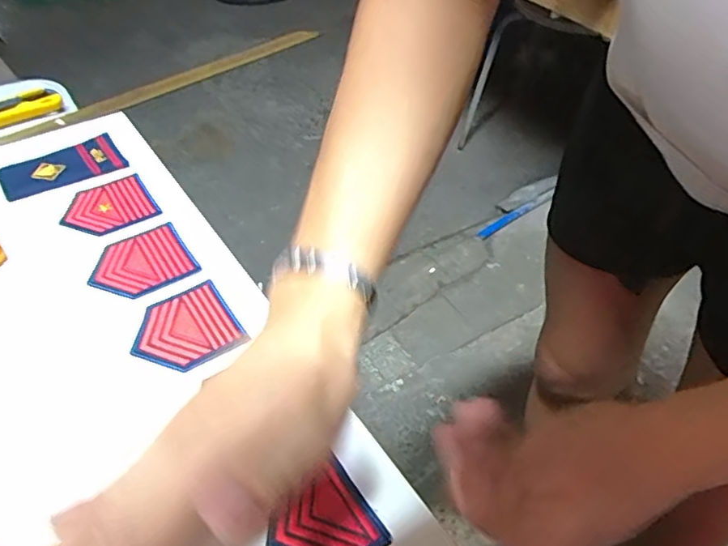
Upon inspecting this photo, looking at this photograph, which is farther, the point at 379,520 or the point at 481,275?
the point at 481,275

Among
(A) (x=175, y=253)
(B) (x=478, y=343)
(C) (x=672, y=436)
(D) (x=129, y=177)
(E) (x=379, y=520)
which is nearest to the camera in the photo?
(C) (x=672, y=436)

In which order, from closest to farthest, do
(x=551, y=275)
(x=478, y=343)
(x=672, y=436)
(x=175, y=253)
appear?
1. (x=672, y=436)
2. (x=175, y=253)
3. (x=551, y=275)
4. (x=478, y=343)

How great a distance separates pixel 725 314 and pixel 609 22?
2.536ft

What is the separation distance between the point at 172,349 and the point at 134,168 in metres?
0.20

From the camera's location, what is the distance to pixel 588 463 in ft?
0.84

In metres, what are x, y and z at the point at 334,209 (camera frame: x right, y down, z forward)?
(-0.016, -0.034, 0.301)

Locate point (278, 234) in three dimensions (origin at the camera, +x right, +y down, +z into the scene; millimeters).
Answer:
(-232, -104, 1506)

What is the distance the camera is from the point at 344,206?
0.30 metres

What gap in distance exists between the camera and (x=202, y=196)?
4.944 feet

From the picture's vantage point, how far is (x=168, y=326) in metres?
0.37

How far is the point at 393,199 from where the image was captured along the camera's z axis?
299 mm

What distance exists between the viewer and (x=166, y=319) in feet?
1.22

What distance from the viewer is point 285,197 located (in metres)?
1.56

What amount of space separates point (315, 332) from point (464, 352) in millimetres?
1092

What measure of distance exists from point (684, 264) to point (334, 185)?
0.40 m

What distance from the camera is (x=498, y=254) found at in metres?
1.50

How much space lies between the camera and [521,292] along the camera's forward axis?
1410 mm

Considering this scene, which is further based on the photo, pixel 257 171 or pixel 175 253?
pixel 257 171

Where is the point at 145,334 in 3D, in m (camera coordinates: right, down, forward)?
(-0.144, 0.041, 0.364)

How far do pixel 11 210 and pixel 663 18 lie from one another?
468 mm

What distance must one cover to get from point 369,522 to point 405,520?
0.02 m

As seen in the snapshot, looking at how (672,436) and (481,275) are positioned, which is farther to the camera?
(481,275)
